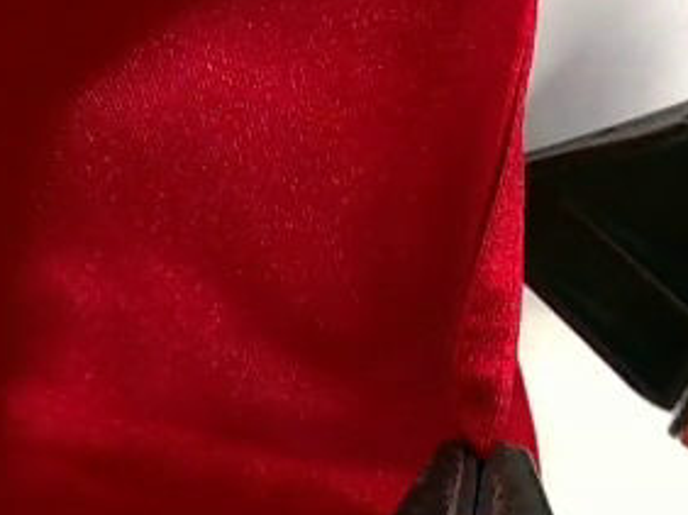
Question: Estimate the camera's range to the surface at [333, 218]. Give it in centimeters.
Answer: 22 centimeters

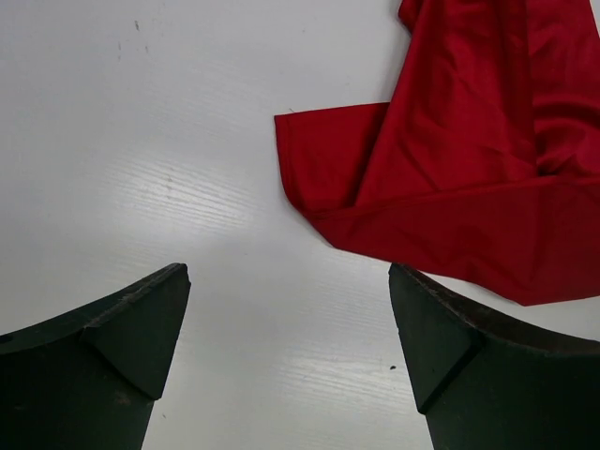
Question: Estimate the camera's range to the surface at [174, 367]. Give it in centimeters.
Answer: 30 centimeters

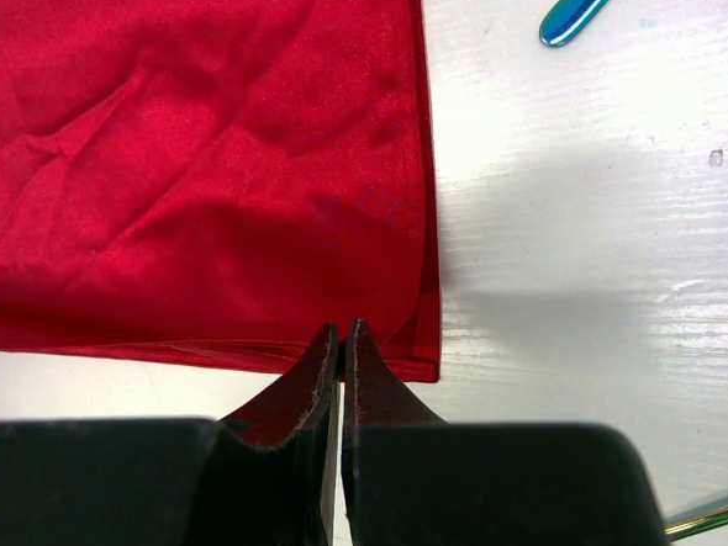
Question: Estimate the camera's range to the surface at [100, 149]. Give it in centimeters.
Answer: 25 centimeters

